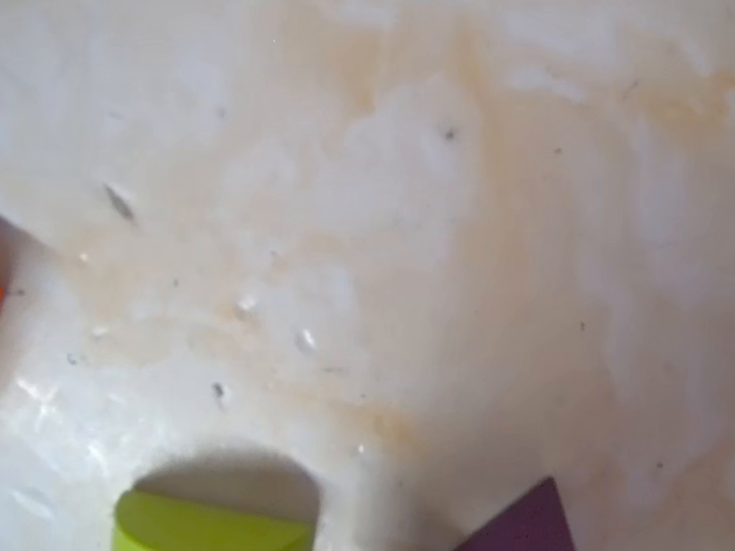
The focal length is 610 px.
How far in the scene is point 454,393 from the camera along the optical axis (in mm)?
110

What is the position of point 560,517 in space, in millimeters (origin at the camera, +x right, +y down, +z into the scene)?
(32, 38, 97)

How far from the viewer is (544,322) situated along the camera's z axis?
0.348 ft

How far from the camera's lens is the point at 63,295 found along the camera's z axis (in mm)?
118

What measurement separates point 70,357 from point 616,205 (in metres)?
0.103

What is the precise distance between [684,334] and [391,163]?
59 millimetres

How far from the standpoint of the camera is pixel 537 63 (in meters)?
0.102

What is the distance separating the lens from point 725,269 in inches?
3.97

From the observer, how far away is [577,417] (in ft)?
0.350

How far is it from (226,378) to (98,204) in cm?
3.7

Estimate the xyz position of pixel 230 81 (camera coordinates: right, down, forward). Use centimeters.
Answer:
(-2.3, -3.1, 10.9)

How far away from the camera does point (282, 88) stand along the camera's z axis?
0.108 m

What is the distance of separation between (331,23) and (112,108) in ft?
0.134

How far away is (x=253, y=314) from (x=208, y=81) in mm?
38

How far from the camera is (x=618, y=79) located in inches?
3.96

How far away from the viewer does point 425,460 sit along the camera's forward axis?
0.366 feet

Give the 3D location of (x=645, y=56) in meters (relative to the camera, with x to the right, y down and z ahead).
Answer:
(0.047, -0.034, 0.100)
